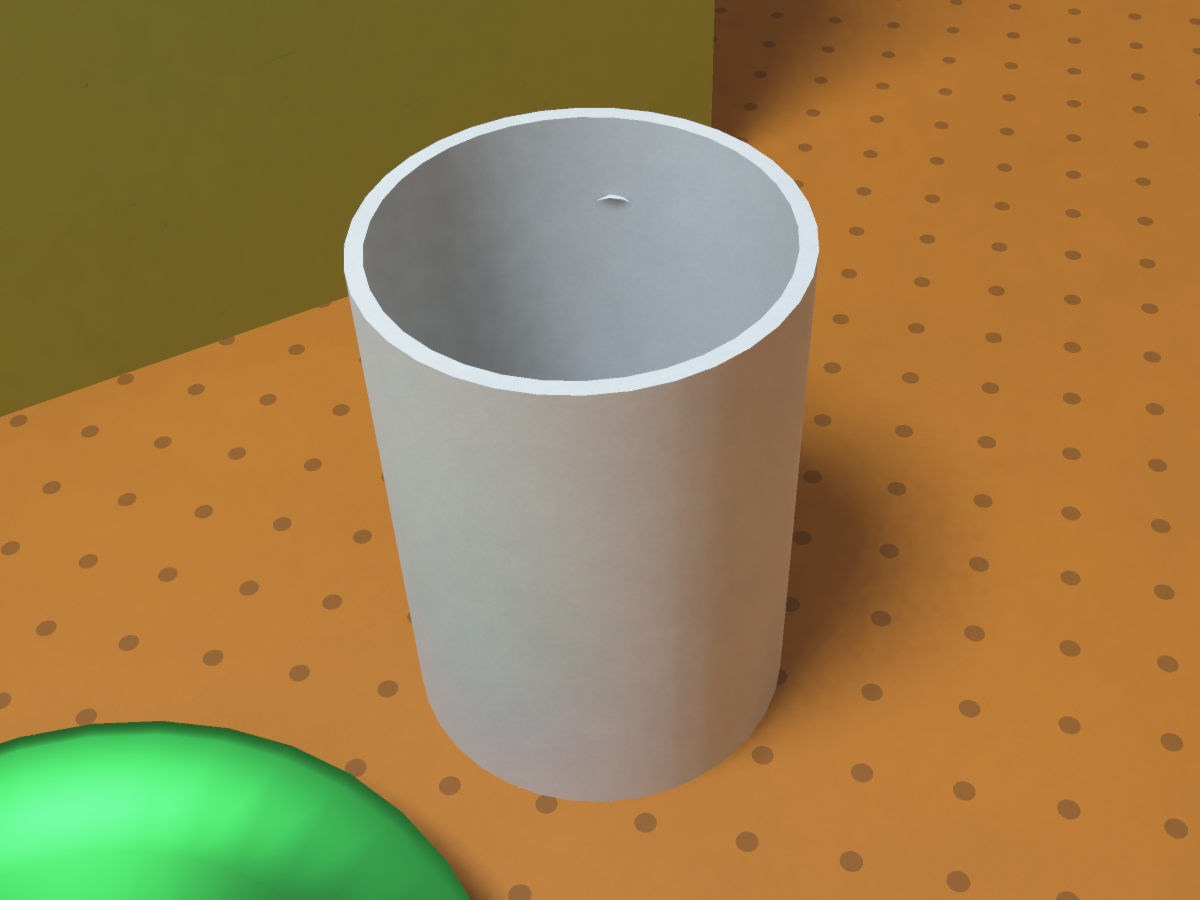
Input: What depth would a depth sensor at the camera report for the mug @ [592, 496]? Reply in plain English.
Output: From the lens, the mug @ [592, 496] is about 8.6 inches away.
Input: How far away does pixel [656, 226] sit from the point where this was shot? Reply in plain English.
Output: From where the picture was taken, pixel [656, 226] is about 10.6 inches away.
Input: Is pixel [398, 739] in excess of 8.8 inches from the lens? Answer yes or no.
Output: Yes.
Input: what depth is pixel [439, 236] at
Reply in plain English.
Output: Pixel [439, 236] sits 10.2 inches from the camera.
